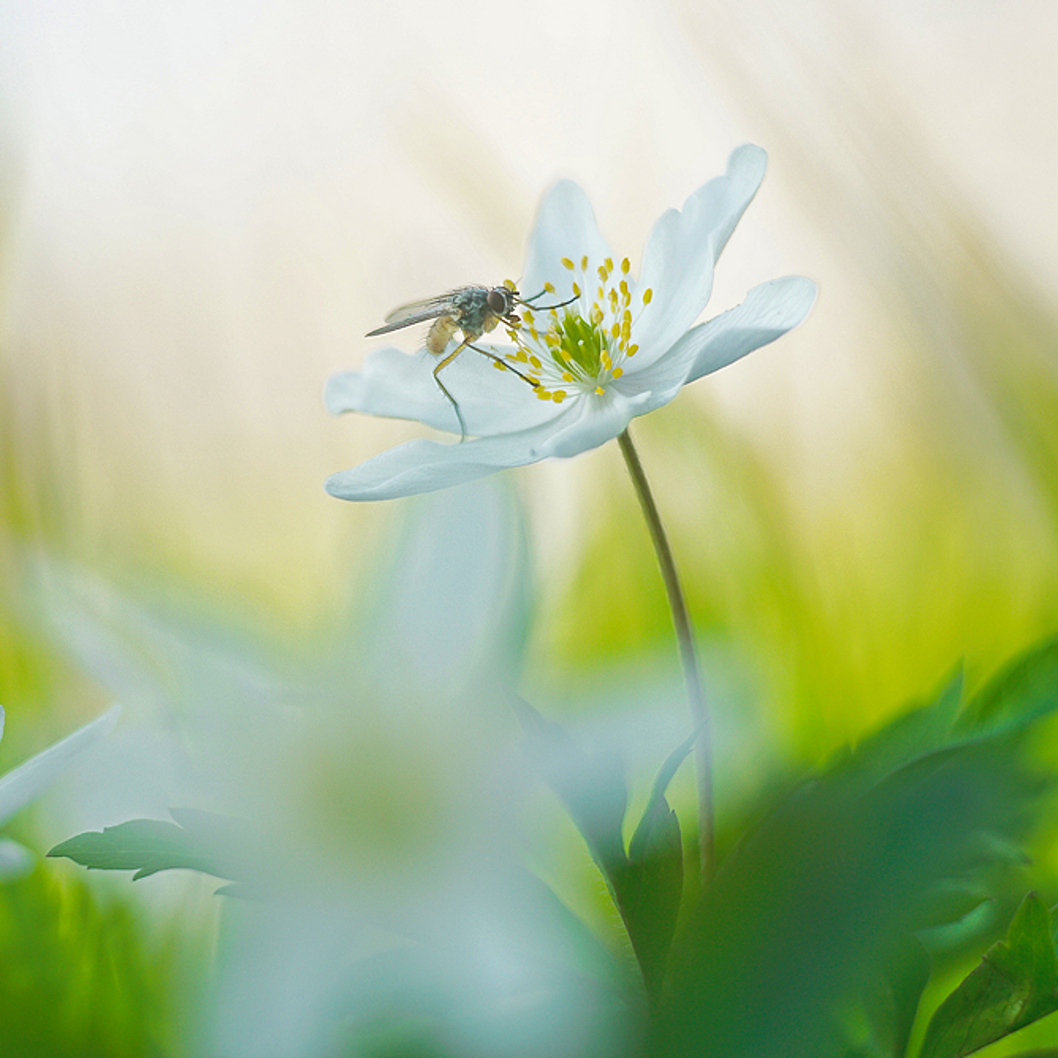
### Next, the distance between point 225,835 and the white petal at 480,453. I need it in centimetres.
roughly 2.7 cm

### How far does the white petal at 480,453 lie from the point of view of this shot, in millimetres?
roughly 71 mm

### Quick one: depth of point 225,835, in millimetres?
roughly 52 mm

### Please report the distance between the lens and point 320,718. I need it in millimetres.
roughly 58 mm

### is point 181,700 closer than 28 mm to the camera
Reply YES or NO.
NO

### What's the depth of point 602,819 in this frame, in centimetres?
roughly 5.3 cm

